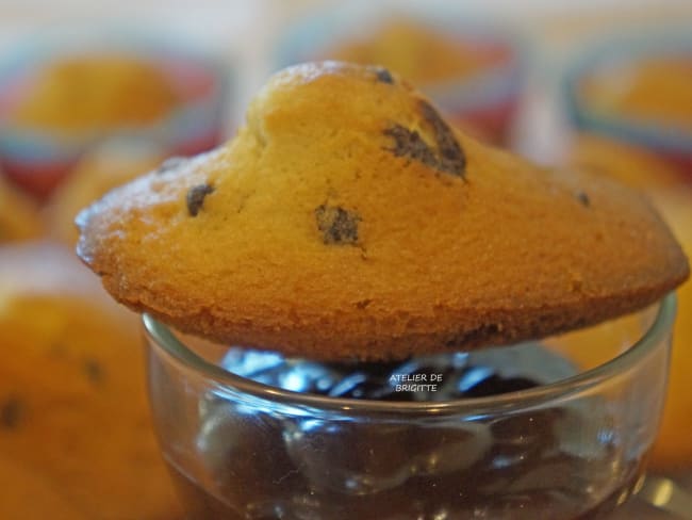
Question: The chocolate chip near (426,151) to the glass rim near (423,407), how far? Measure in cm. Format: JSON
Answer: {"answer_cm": 3.3}

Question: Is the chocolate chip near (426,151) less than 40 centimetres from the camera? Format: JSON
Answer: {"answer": true}

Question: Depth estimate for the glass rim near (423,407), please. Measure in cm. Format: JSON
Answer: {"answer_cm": 15.7}

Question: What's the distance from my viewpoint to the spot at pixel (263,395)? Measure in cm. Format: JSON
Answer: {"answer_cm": 16.2}

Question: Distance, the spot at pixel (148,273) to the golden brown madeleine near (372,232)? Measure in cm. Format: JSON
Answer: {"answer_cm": 2.7}

